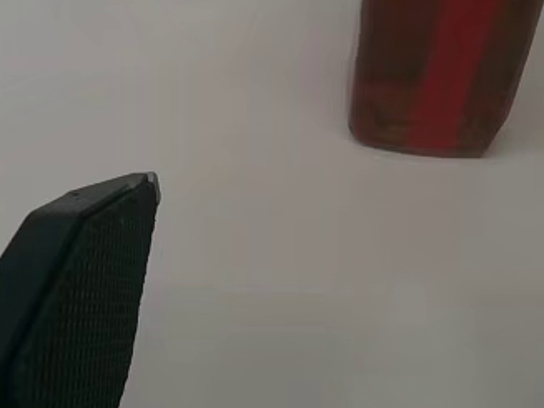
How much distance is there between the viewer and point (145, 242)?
9.7 cm

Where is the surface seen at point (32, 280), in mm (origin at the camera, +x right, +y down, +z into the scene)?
(-24, 8, 69)

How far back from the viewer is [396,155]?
0.178m

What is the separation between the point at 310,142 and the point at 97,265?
0.109 m

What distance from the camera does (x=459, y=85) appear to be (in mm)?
163

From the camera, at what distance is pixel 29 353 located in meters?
0.064

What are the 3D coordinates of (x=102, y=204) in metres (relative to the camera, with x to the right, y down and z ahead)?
(-0.021, 0.000, 0.083)

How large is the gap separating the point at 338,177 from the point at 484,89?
0.044 meters

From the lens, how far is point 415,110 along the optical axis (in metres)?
0.171

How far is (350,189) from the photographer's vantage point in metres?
0.169

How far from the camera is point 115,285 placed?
0.277 feet

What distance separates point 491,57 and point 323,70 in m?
0.058

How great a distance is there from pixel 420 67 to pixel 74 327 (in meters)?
0.117

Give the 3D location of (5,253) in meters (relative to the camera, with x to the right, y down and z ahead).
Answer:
(-0.028, 0.005, 0.073)

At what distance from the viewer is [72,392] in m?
0.072

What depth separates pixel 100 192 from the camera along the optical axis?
0.088 metres

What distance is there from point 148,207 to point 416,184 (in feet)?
0.300

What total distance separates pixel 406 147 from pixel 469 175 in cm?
1.9
